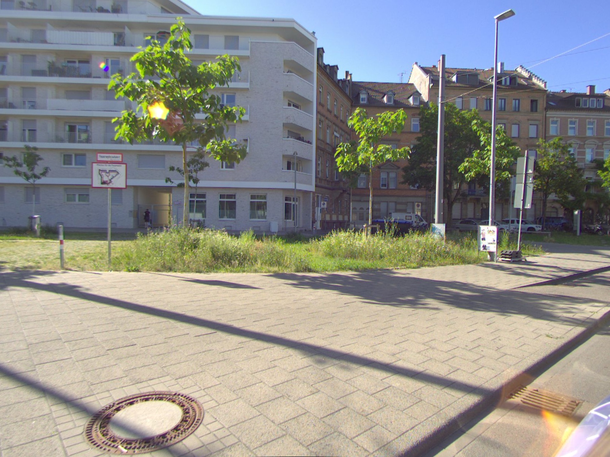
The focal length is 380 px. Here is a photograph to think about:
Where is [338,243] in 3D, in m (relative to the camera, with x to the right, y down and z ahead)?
(1.20, 0.51, 13.53)

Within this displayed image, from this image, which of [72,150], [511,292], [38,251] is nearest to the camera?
[511,292]

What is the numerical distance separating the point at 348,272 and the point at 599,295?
514cm

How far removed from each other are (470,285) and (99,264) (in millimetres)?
8502

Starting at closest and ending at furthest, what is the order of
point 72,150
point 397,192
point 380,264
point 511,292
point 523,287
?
point 511,292
point 523,287
point 380,264
point 72,150
point 397,192

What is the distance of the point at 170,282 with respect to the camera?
716cm

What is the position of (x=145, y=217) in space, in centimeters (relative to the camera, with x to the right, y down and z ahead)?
(-1448, -96, 3407)

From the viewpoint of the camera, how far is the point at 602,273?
1208 cm

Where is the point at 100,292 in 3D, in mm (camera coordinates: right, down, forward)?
(-3359, 1005, 6159)

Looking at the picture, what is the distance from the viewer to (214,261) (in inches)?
381

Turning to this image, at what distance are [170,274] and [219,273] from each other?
1038mm

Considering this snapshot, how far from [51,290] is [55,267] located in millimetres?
2747

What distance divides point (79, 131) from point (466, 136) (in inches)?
1307

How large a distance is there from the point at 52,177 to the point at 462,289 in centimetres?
3636

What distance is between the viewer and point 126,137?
10.9 meters

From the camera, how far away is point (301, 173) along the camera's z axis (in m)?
35.3

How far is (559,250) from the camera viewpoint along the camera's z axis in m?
19.1

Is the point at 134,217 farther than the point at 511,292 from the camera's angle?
Yes

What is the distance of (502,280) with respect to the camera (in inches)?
365

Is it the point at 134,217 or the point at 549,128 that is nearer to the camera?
the point at 134,217

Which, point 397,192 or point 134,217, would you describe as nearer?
point 134,217

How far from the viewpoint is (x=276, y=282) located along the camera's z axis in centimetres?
764

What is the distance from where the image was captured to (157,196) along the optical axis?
40.2 metres
